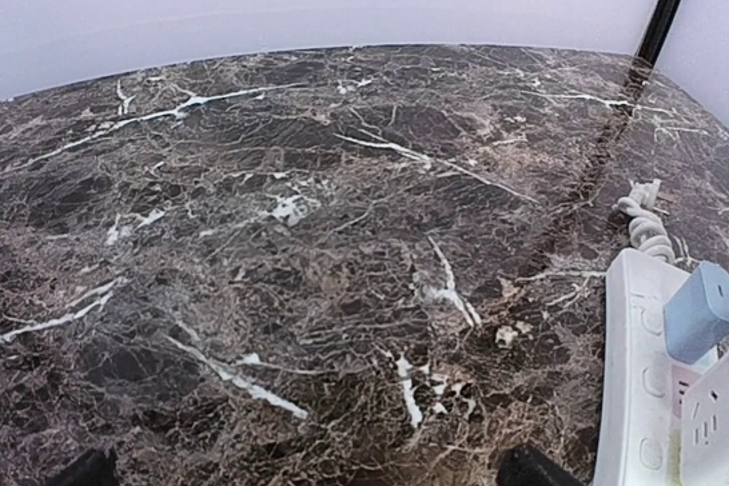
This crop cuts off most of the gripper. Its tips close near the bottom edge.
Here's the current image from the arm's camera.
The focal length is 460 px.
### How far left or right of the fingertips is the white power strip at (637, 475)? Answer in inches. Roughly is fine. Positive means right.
6

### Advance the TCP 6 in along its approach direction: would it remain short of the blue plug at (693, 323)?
No.

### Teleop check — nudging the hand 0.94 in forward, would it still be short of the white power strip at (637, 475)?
Yes.

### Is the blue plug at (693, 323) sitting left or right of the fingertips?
right

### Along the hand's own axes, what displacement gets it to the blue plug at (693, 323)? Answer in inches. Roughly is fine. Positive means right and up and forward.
(8, -1, 3)

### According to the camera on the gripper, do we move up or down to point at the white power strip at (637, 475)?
down

